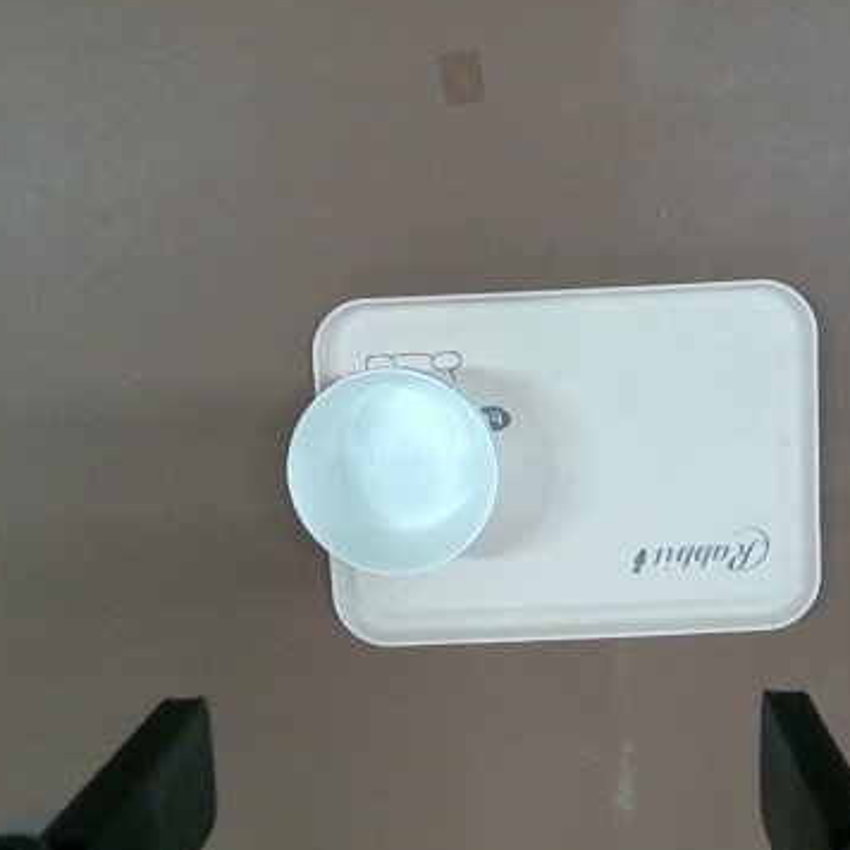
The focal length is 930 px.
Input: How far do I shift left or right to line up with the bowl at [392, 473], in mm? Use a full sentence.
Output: To be in line with the bowl at [392, 473], the fingertips should slide 86 mm to the left.
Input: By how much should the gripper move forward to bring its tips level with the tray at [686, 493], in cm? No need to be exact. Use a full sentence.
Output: The remaining forward travel before the fingers are even with the tray at [686, 493] is 41 cm.
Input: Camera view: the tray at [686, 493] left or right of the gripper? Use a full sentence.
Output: To line up with the tray at [686, 493], the gripper must shift right.
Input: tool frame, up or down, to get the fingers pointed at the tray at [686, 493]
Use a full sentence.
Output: To aim directly at the tray at [686, 493], the end effector must shift, in its own frame, down.
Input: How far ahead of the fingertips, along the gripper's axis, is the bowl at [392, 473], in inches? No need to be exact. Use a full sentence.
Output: Ignoring sideways offset, the bowl at [392, 473] is ahead of the fingertips along the tool axis by 16 in.
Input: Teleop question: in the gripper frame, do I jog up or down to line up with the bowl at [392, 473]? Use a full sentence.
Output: In gripper coordinates, pointing straight at the bowl at [392, 473] requires the gripper to move down.
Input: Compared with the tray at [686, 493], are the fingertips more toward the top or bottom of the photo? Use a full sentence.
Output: The fingertips are nearer the bottom of the photo than the tray at [686, 493].
